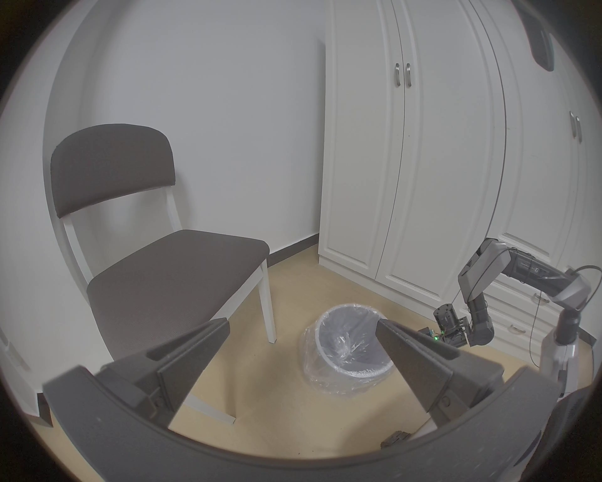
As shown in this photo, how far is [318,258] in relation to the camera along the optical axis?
1171mm

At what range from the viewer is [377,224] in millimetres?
718

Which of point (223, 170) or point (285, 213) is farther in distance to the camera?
point (285, 213)

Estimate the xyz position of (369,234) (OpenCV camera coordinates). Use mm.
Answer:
(336, -33, 763)

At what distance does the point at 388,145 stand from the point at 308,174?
0.58m

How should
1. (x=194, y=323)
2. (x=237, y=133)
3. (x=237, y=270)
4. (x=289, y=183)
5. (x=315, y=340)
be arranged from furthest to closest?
(x=289, y=183)
(x=237, y=133)
(x=315, y=340)
(x=237, y=270)
(x=194, y=323)

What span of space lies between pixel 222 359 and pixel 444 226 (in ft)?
3.27

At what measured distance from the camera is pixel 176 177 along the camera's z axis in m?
0.52

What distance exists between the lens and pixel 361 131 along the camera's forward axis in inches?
24.39

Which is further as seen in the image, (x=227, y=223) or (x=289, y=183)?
(x=289, y=183)

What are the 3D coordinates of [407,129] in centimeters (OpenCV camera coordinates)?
(41.6, -44.0, 48.4)

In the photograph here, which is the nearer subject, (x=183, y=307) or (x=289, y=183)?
(x=183, y=307)

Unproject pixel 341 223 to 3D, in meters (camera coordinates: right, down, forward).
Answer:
(0.218, -0.096, 0.861)

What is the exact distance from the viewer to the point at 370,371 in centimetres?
28.3

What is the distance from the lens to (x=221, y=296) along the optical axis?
0.24 meters

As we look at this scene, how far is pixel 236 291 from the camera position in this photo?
304mm

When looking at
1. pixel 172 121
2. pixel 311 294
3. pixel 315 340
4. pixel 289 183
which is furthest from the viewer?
pixel 289 183

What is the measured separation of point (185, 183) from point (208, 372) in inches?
29.02

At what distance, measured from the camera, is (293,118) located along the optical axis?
801mm

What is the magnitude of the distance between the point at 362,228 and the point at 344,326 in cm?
48.6

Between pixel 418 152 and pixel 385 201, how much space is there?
25.1 centimetres

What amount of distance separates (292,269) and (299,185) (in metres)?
0.55

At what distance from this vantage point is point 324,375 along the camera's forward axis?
323mm
